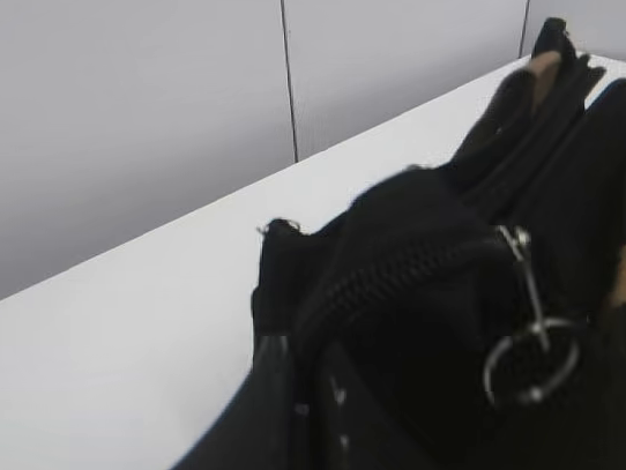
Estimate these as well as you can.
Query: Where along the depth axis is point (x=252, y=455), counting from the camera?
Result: ~75 mm
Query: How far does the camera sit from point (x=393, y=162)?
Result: ~563 mm
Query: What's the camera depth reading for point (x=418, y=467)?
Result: ~75 mm
